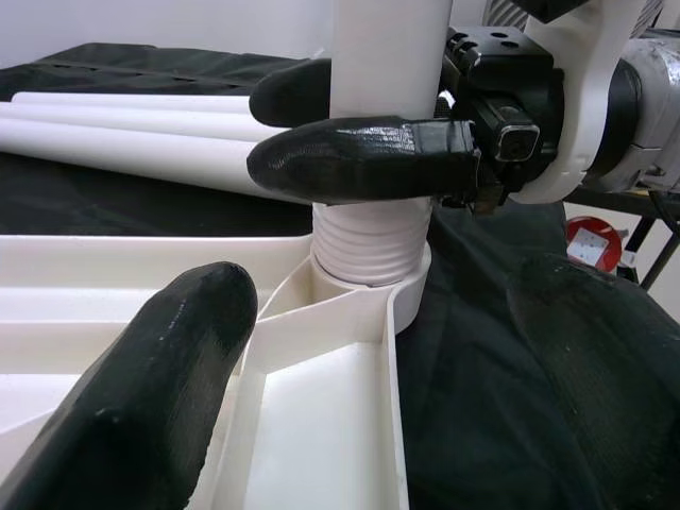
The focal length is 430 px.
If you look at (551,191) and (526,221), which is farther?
(526,221)

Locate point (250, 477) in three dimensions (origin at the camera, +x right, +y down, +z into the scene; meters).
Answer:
(-0.035, 0.077, 0.148)

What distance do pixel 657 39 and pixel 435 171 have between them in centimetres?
10.6

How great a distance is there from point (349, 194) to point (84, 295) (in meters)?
0.16

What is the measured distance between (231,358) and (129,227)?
0.21 meters

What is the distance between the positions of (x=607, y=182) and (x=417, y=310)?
0.09 meters

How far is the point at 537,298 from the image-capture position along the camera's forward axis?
0.299 ft

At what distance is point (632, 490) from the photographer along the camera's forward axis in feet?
0.21

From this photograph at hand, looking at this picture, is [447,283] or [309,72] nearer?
[309,72]

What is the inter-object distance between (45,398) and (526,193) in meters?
0.20

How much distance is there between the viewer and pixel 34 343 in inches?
6.83

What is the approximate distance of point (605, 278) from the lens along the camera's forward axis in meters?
0.08

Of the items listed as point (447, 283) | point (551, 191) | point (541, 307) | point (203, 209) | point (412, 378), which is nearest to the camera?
point (541, 307)

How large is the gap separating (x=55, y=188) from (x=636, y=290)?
13.46 inches

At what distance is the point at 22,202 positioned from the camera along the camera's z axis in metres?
0.28

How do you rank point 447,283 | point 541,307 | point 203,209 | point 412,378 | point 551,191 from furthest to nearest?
point 203,209 > point 447,283 > point 412,378 > point 551,191 > point 541,307

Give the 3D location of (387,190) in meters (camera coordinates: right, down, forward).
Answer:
(0.011, -0.019, 0.127)

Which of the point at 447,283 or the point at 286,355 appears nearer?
the point at 286,355

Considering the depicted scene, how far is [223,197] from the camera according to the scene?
288 millimetres

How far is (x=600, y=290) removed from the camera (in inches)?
2.96

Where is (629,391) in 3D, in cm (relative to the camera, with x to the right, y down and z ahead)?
(4.2, 2.0, 6.4)

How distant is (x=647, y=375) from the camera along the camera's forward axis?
0.201 ft

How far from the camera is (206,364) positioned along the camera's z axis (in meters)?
0.07
